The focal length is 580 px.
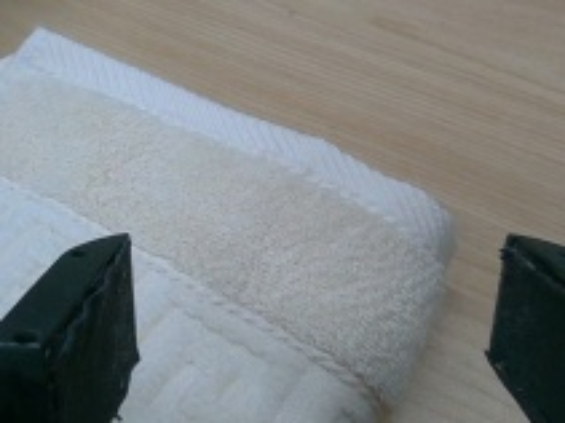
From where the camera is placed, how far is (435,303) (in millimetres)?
146

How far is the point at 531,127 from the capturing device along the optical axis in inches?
8.29

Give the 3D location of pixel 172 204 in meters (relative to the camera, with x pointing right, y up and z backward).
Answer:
(-0.029, 0.002, -0.152)

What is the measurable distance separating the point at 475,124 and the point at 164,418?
15.2 cm

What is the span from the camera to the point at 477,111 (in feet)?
0.71

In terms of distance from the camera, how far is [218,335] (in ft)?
0.43

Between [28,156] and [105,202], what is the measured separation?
0.03 meters

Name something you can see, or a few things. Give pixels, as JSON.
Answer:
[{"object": "patterned band", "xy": [220, 384]}]

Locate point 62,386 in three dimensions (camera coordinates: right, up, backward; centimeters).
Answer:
(-2.6, -2.1, -6.7)

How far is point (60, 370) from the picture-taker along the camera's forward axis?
66 mm

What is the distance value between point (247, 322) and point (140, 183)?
5.1 cm

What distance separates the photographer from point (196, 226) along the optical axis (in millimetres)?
147

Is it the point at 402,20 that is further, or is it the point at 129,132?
the point at 402,20

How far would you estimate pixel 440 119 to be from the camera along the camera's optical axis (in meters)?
0.21

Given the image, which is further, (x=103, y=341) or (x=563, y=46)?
(x=563, y=46)

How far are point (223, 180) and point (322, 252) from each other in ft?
0.11

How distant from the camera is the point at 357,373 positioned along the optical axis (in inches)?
5.05
